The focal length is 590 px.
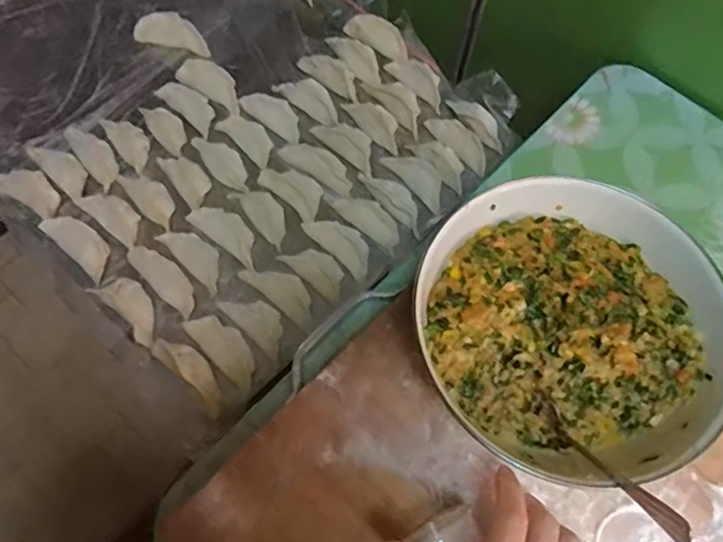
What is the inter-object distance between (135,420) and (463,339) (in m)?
0.648

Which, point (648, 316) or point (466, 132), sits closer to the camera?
point (648, 316)

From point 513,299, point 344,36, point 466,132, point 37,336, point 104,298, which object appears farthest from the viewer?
point 37,336

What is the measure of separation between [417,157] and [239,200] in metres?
0.167

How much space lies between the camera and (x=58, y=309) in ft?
2.922

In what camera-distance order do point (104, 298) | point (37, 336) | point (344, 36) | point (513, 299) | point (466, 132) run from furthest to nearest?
point (37, 336) → point (344, 36) → point (466, 132) → point (104, 298) → point (513, 299)

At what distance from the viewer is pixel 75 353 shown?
89.1 cm

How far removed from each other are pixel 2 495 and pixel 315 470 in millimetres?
721

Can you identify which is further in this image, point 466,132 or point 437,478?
point 466,132

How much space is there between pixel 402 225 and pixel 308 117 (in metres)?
0.149

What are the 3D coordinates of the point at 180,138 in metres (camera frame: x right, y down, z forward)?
(-0.169, -0.124, 0.564)

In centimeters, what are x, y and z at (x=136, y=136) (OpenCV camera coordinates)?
(-20.7, -12.4, 55.7)

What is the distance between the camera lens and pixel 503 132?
0.573m

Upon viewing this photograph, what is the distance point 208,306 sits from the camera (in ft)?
1.659

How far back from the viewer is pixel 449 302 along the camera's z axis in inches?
15.17

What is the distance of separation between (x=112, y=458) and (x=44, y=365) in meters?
0.173

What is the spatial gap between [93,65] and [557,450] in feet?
1.829

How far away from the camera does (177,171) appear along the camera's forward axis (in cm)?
54.0

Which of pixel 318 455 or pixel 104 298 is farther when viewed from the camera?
pixel 104 298

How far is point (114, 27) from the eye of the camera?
62.3 cm

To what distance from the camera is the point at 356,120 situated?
0.578m

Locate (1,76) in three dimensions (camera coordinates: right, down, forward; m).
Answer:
(-0.354, -0.191, 0.600)

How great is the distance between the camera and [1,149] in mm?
565
